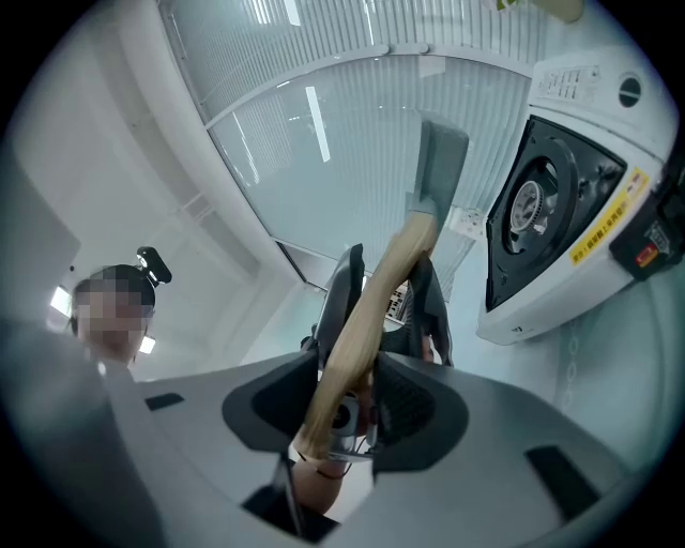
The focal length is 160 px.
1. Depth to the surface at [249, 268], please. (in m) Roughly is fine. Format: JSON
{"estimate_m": 2.8}
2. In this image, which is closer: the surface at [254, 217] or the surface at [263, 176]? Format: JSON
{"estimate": "surface at [263, 176]"}
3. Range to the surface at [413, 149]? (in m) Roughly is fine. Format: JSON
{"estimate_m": 0.4}
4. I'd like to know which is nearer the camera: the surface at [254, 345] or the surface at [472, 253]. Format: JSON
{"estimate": "surface at [472, 253]"}
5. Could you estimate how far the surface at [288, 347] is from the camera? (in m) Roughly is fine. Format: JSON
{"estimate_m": 2.0}
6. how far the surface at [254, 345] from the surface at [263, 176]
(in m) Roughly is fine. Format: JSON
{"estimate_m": 2.2}
